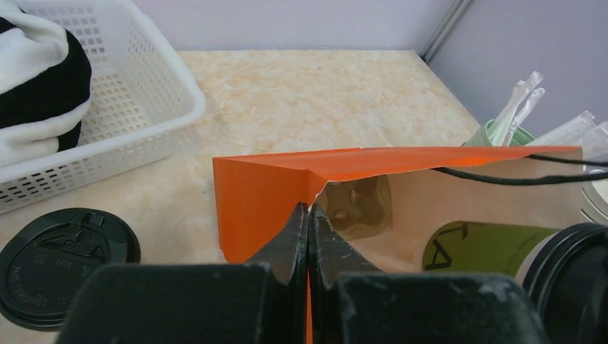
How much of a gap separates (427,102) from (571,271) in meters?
0.64

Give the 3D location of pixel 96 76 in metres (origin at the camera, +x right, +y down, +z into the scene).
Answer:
(-0.323, -0.145, 0.465)

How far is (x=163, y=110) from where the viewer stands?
1.370ft

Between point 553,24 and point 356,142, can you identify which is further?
point 553,24

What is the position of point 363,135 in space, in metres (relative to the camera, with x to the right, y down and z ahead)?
(0.101, -0.069, 0.582)

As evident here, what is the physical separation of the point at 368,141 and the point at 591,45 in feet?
1.54

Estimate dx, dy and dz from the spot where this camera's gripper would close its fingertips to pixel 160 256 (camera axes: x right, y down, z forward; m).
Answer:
(-0.170, 0.077, 0.204)

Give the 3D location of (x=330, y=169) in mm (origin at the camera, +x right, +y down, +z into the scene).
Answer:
(9, -1, 139)

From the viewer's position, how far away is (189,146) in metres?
0.45

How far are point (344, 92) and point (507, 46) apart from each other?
1.354 feet

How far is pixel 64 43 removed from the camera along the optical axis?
33.5cm

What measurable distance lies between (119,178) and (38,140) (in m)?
0.10

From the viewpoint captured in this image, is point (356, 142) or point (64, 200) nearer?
point (64, 200)

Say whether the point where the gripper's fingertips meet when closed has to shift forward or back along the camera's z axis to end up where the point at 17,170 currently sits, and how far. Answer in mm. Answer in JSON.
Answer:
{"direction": "forward", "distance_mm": 111}

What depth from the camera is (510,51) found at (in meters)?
0.70

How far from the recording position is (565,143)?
40.1cm

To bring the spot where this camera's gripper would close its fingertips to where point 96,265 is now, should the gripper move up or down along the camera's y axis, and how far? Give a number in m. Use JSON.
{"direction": "down", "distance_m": 0.050}

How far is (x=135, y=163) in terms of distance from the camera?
1.275ft

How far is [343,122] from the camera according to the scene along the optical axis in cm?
58.5

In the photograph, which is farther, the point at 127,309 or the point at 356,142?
the point at 356,142

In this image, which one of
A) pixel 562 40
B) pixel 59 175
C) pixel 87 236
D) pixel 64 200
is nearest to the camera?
pixel 87 236

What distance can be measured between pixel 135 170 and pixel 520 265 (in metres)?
0.42

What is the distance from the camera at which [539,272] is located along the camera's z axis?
140mm

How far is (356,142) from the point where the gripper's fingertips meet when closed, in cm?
43.0

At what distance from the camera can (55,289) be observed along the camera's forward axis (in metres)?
0.21

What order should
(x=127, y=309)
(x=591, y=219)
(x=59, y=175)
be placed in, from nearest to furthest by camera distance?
(x=127, y=309)
(x=59, y=175)
(x=591, y=219)

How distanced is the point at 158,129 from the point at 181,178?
105 millimetres
